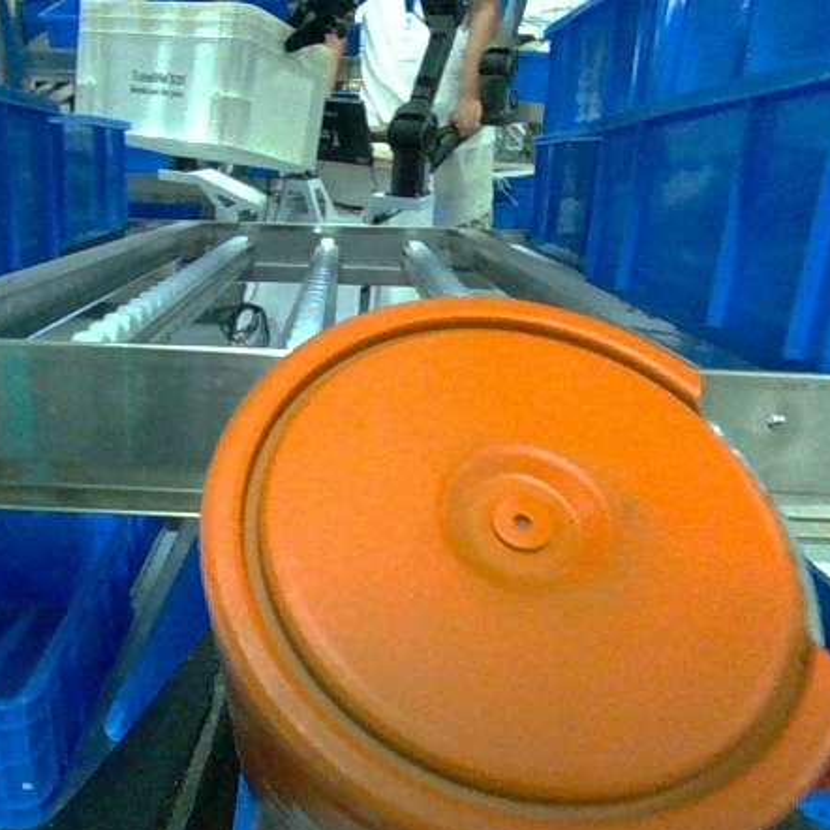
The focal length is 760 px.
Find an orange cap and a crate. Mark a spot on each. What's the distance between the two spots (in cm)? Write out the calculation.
Orange cap: pixel (506, 592), depth ~ 6.1 cm
Crate: pixel (201, 76), depth ~ 117.9 cm
Gap in the image plane ~ 65.7 cm
Depth gap = 117.9 - 6.1 = 111.8 cm
Distance = sqrt(gap in the image plane**2 + depth gap**2) = sqrt(65.7**2 + 111.8**2) = 129.7 cm
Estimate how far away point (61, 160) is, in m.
0.909
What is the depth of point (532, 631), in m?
0.061
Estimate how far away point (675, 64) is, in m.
0.775
